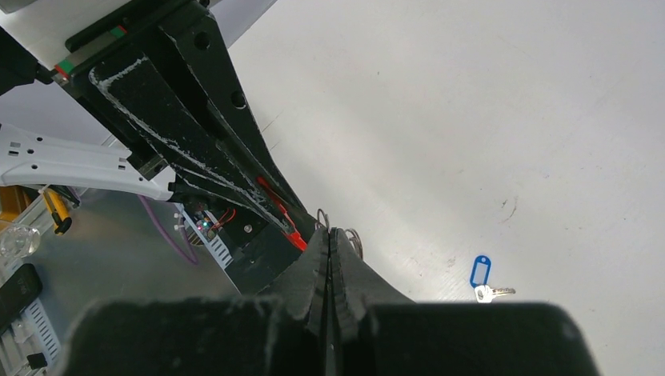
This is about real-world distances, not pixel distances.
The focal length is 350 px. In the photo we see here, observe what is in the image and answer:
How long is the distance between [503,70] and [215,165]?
539 millimetres

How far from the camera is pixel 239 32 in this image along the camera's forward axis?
29.40 inches

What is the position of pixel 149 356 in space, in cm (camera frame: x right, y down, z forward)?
(-1.6, 1.5, 3.0)

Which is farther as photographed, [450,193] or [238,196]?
[450,193]

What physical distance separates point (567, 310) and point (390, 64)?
464 millimetres

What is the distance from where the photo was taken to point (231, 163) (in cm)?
18.1

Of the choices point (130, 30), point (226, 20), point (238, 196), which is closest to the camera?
point (130, 30)

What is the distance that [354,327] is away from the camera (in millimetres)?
42

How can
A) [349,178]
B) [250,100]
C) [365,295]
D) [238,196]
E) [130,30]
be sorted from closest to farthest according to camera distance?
[365,295] < [130,30] < [238,196] < [349,178] < [250,100]

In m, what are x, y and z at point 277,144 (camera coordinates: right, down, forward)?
(-0.100, -0.079, 0.629)

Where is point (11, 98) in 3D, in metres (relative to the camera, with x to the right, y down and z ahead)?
(-0.548, -0.154, 0.586)

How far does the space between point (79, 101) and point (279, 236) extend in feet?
1.466

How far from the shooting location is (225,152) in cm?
17.9

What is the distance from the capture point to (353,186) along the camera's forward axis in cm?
57.1

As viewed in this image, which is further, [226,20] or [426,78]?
[226,20]

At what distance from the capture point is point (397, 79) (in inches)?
23.65

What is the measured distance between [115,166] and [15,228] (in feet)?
1.558

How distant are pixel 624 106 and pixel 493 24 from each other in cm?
23.5

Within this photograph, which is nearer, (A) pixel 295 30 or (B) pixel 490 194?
(B) pixel 490 194

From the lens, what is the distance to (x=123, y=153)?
0.469 m

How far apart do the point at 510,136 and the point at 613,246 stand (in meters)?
0.200

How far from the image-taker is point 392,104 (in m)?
0.591

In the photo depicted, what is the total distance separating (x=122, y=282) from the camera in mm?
638
